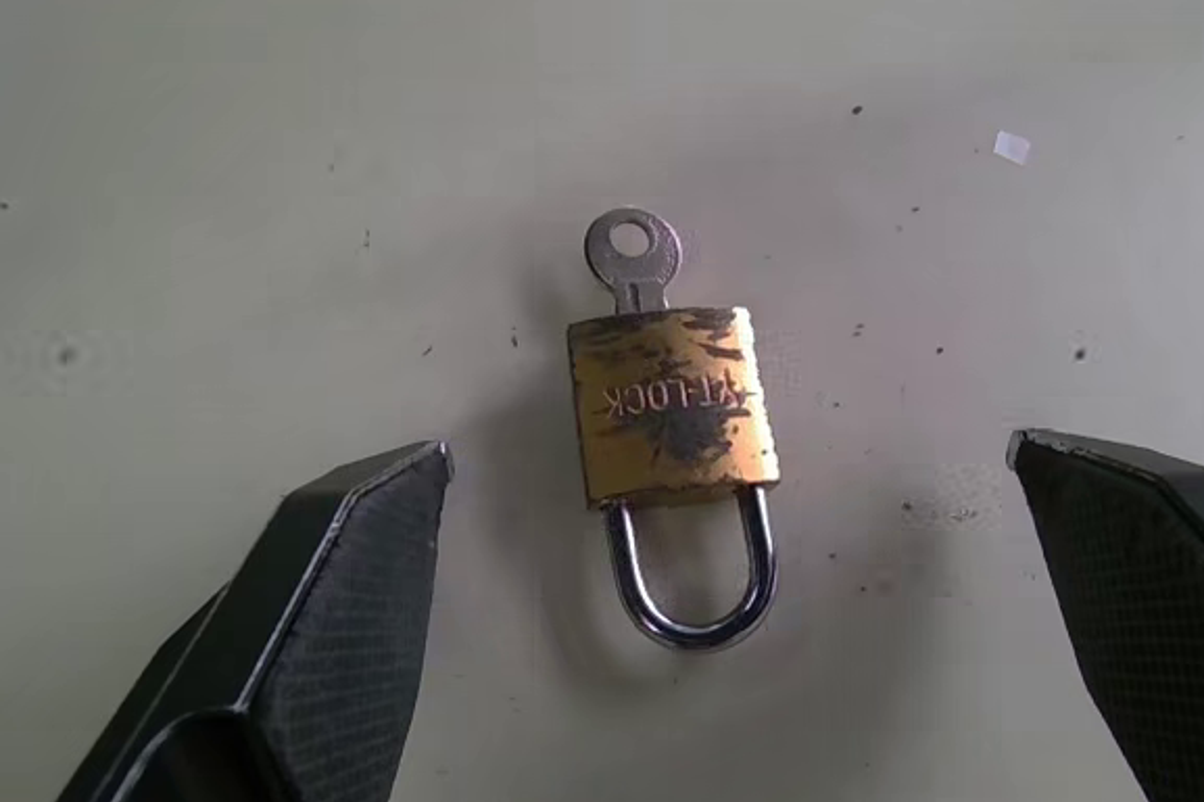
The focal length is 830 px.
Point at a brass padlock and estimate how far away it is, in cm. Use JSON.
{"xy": [670, 397], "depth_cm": 10.2}
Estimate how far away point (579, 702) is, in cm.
10.0
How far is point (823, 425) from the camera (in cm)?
11.5
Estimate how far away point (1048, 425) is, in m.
0.119
